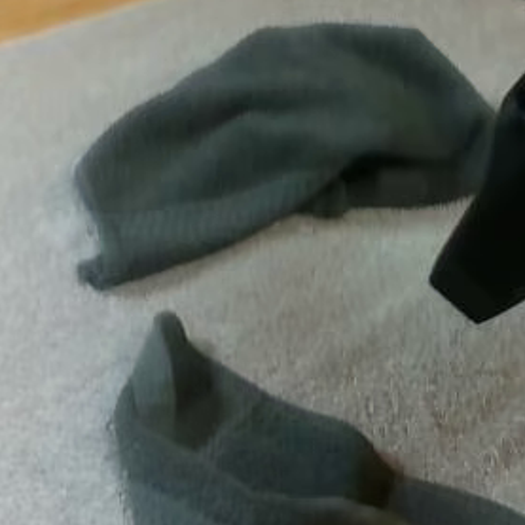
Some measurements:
Q: Quick one: depth of the dark grey-green terry towel near <321, 120>? [inches] Digits only.
A: 22.4
Q: longest dimension the dark grey-green terry towel near <321, 120>
[inches] Digits only.
A: 8.1
